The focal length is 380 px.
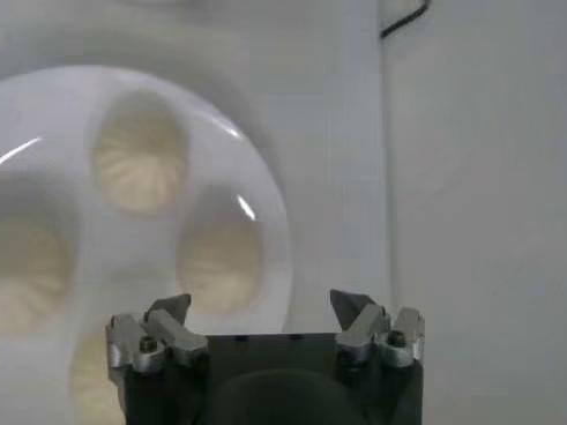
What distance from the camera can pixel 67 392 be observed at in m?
0.28

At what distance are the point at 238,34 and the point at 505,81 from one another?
0.26 m

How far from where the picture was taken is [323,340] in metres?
0.16

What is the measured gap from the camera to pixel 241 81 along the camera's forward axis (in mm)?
382

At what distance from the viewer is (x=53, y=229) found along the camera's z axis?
0.937 feet

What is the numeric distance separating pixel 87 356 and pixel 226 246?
147 mm

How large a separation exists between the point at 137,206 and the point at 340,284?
231 millimetres

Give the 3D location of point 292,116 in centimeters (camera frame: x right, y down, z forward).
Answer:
(0.9, -10.2, 40.9)

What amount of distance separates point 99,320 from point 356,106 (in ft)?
1.15

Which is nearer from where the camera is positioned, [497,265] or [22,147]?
[22,147]

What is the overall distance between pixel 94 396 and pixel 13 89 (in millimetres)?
238

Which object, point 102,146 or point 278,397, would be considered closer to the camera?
point 278,397

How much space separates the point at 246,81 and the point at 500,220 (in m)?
0.28

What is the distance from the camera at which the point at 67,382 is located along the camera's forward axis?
28.2 centimetres

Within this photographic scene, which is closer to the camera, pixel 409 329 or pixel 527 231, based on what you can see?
pixel 409 329

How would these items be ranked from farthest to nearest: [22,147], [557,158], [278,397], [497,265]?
[497,265] → [557,158] → [22,147] → [278,397]

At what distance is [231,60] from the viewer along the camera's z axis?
0.38m

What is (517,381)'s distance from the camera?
35.0 centimetres

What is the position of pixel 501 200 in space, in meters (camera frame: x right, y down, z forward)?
(0.202, -0.011, 0.369)

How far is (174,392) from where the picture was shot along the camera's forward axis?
132 millimetres

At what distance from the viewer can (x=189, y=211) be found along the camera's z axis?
0.34 m

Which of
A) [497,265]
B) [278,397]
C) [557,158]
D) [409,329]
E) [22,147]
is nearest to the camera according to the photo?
[278,397]

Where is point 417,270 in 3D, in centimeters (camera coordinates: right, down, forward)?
(15.5, 6.8, 45.7)
